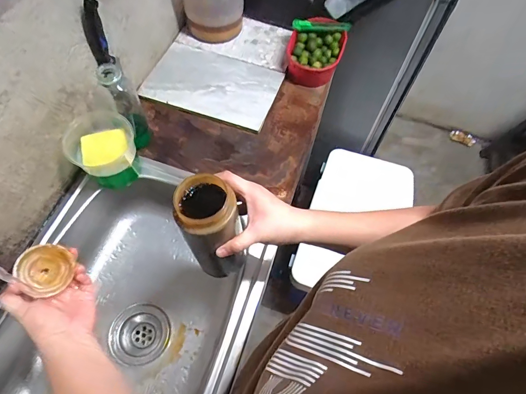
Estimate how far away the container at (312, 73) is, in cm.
79.4
